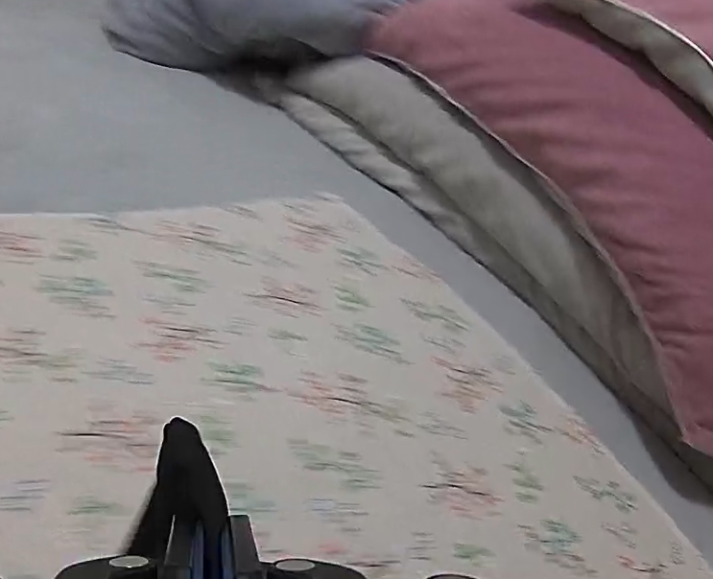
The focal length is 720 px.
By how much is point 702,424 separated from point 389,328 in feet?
0.809

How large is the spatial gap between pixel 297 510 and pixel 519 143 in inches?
16.18

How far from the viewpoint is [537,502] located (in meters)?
0.424

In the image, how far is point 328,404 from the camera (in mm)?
427

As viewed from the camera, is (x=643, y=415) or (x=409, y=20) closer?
(x=643, y=415)

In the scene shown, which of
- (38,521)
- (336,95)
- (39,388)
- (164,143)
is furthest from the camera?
(336,95)

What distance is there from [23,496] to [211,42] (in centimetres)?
69.0

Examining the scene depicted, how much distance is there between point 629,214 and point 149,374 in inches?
15.01

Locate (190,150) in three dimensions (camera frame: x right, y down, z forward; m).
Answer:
(-0.156, -0.135, 0.667)

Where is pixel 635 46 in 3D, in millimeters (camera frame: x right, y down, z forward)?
(258, -220, 585)

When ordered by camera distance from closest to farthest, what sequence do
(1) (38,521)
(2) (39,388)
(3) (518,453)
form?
(1) (38,521) < (2) (39,388) < (3) (518,453)

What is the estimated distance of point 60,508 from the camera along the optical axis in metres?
0.290

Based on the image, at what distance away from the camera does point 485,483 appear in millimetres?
420

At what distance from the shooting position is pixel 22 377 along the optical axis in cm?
34.7

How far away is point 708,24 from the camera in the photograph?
0.531 meters

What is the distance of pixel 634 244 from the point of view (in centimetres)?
52.9

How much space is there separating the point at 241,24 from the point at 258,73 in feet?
0.284

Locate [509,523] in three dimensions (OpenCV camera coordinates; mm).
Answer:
(94, 134, 398)

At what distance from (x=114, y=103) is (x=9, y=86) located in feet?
0.382

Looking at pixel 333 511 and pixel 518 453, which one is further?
pixel 518 453

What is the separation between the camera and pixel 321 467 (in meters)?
0.378

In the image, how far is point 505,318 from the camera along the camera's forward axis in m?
0.606

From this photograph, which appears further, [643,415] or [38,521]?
[643,415]
